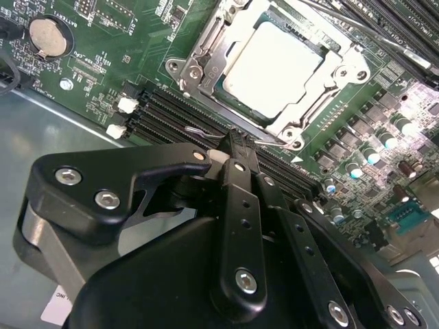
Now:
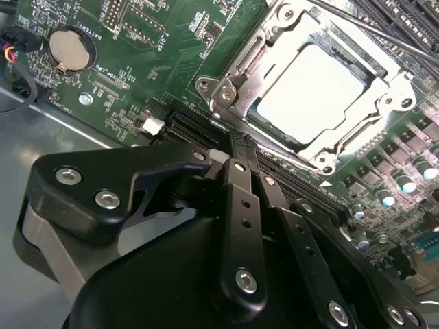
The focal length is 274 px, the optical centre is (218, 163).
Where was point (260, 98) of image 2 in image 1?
[225, 75]
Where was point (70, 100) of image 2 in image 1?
[53, 86]
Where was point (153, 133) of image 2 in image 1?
[128, 112]
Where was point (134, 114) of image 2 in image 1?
[112, 98]
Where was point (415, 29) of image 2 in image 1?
[360, 5]
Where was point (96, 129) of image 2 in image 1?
[78, 114]
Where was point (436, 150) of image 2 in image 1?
[396, 121]
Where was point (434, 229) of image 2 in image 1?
[402, 200]
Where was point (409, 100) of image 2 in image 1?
[364, 73]
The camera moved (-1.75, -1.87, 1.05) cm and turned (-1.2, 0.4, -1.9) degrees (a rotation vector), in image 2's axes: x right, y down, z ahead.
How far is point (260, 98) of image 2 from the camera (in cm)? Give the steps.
Same point in image 1: (225, 75)
Lens distortion: small
Without the rotation = (225, 75) rotated by (1.2, -0.4, 1.9) degrees = (226, 69)
Shift in x = 226 - 260 = -34 px
Pixels from centre = 226 - 218 = 8 px
Depth = (focal length * move right - pixels from centre * move ahead) / shift = (274 * (-1.75) - 8 * 1.05) / (-34) = (-479.5 - 8.4) / (-34) = -487.9 / (-34) = 14.3 cm
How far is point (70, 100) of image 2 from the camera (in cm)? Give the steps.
Same point in image 1: (53, 86)
Lens distortion: small
Without the rotation = (53, 86) rotated by (1.2, -0.4, 1.9) degrees = (52, 74)
Shift in y = 74 - 100 = -26 px
Pixels from centre = 74 - 163 = -89 px
Depth = (focal length * move down - pixels from centre * move ahead) / shift = (274 * (-1.87) - (-89) * 1.05) / (-26) = (-512.38 - (-93.45)) / (-26) = -418.93 / (-26) = 16.1 cm
